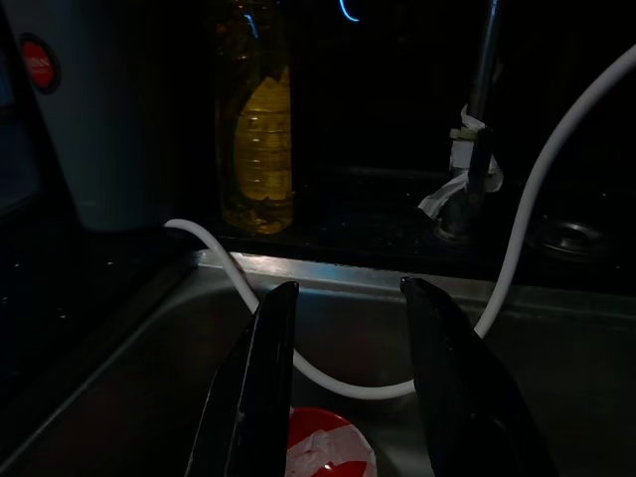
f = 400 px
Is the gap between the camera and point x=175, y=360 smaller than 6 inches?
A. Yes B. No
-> B.
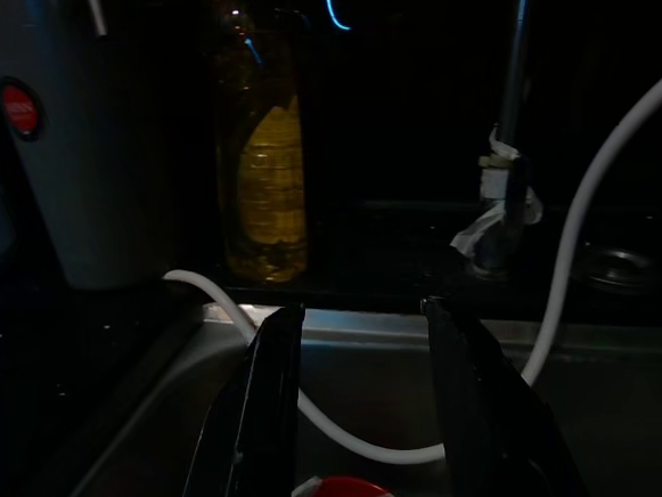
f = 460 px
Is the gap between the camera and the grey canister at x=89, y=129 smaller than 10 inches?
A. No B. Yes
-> A.
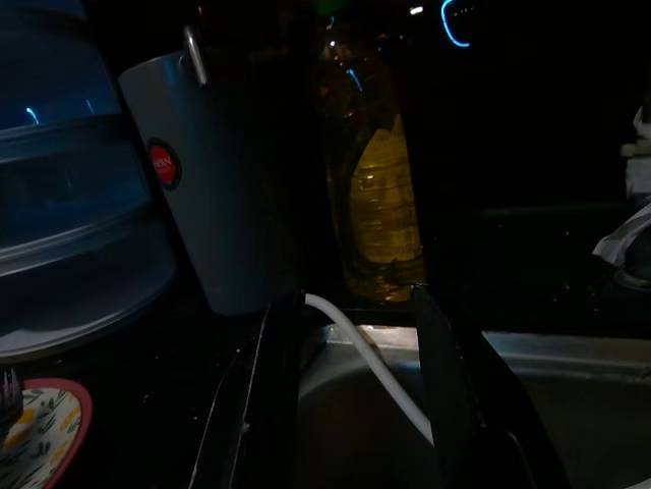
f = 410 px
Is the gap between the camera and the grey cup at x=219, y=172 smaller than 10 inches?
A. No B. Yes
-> A.
